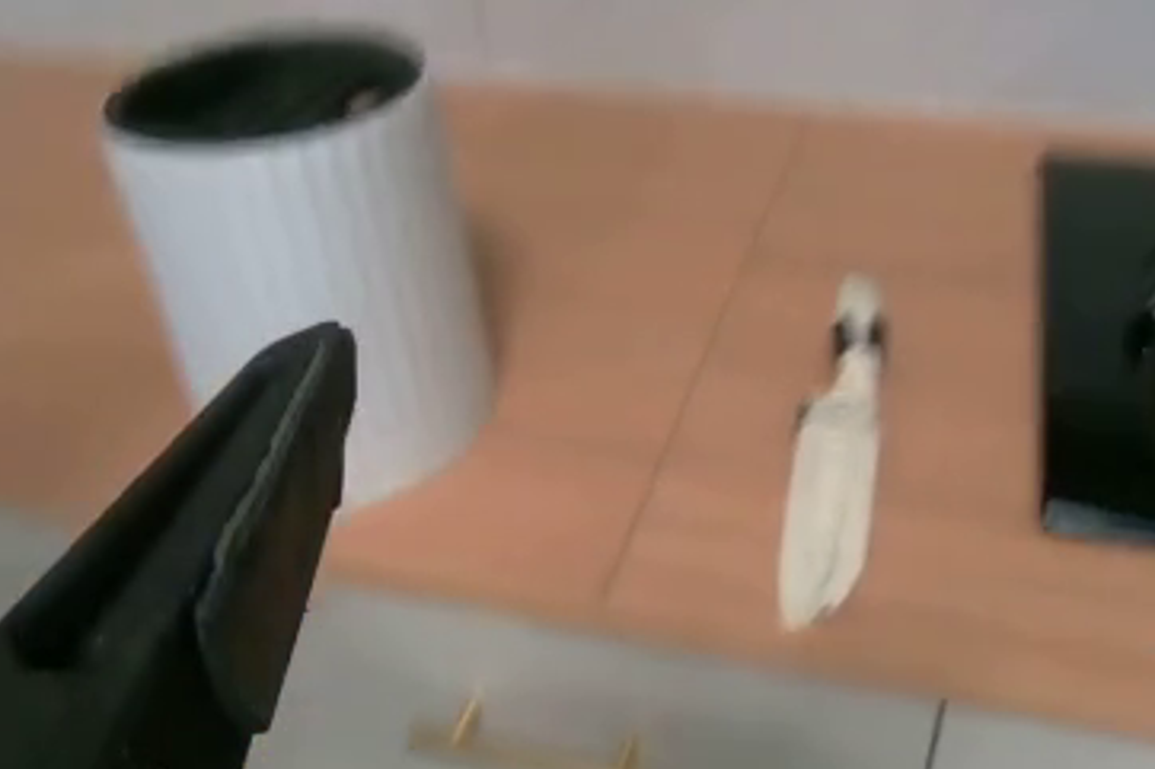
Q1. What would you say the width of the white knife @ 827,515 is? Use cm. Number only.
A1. 3.9

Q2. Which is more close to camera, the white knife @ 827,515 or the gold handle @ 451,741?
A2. white knife

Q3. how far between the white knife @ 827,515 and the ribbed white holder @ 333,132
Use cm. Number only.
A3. 27.5

